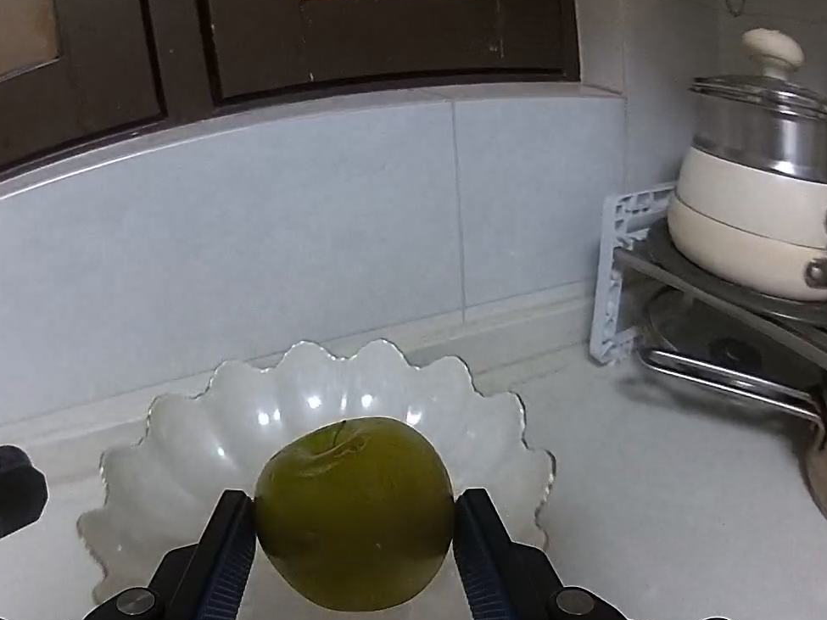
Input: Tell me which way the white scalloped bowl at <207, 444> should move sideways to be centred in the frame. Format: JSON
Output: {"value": "right"}
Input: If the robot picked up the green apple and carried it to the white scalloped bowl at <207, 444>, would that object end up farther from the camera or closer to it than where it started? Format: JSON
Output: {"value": "farther"}
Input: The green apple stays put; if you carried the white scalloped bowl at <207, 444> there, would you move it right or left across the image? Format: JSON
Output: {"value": "right"}
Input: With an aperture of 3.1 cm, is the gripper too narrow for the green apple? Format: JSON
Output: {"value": true}
